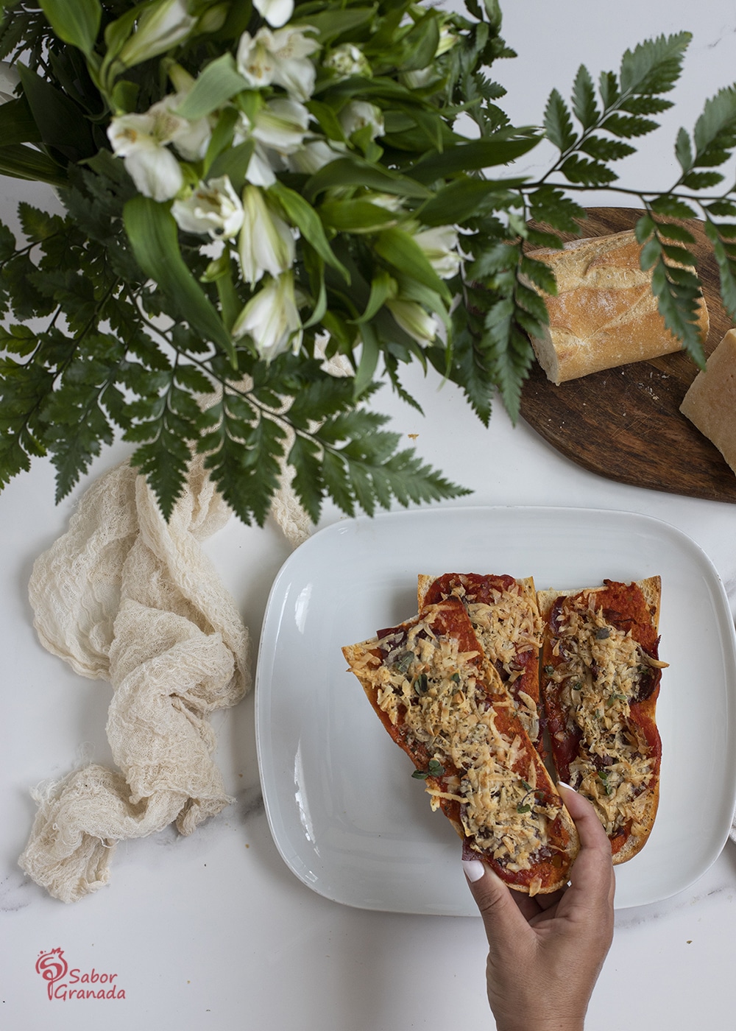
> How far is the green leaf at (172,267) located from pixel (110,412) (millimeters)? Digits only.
101
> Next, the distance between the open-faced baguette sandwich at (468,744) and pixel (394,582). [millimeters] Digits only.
171
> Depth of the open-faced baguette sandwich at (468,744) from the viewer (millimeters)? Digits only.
723
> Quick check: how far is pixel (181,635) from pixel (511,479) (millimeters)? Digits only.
303
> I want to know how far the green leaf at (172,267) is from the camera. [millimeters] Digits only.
458
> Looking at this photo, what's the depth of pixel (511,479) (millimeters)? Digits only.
862
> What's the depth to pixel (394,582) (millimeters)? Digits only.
848
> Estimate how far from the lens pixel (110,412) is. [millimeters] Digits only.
527
